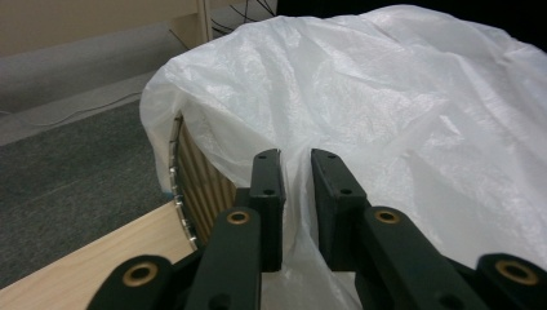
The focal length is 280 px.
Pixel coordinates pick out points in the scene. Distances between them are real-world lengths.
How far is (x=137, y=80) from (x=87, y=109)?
0.301m

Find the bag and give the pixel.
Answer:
[399, 97]

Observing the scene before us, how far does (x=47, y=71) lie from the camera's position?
1518 mm

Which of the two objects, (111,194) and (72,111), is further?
(72,111)

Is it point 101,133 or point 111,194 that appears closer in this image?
point 111,194

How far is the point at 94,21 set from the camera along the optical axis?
115.6 centimetres

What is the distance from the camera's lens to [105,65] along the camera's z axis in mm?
1599

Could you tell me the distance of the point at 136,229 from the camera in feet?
1.156

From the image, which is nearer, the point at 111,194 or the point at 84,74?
the point at 111,194

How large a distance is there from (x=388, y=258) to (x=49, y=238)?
1.220m

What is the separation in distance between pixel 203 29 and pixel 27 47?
2.426 feet

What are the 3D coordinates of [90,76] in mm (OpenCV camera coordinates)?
(-993, -427, 1522)

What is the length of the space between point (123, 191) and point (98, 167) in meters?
0.175

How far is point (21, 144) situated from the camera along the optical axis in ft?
3.902

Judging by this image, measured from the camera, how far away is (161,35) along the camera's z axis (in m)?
1.848

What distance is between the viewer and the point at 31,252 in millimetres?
915

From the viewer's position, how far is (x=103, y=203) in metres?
1.048

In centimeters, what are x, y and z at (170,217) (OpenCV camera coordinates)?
(-13.2, 8.3, 36.6)
